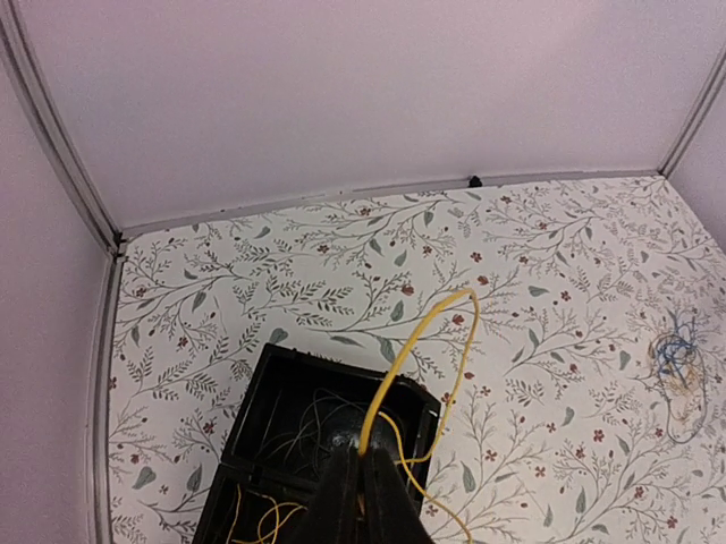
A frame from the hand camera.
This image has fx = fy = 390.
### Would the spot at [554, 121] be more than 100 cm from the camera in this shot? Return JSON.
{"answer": false}

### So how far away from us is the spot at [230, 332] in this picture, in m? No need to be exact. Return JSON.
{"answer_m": 0.44}

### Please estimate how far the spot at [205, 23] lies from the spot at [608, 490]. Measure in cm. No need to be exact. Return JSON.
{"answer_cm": 70}

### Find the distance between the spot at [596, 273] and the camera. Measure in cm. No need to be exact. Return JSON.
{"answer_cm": 52}

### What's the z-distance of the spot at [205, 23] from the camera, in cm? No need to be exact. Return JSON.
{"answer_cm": 35}

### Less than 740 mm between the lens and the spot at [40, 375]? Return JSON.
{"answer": true}

